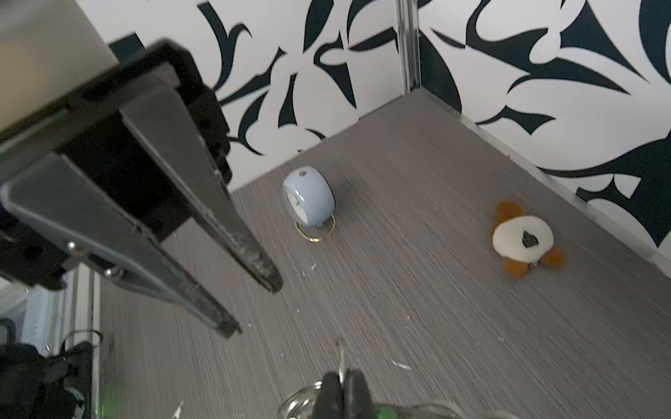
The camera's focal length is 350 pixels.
depth of pixel x=319, y=343
[A] 483 mm
[B] 1022 mm
Answer: [A] 483 mm
depth of pixel x=276, y=12
[A] 1005 mm
[B] 607 mm
[C] 222 mm
[D] 367 mm
Answer: [B] 607 mm
depth of pixel x=615, y=94
[A] 418 mm
[B] 615 mm
[C] 192 mm
[D] 283 mm
Answer: [A] 418 mm
depth of pixel x=646, y=131
[A] 406 mm
[B] 893 mm
[C] 602 mm
Answer: [A] 406 mm
depth of pixel x=242, y=87
[A] 664 mm
[B] 1416 mm
[C] 146 mm
[D] 311 mm
Answer: [A] 664 mm
depth of pixel x=168, y=280
[A] 158 mm
[B] 112 mm
Answer: [B] 112 mm
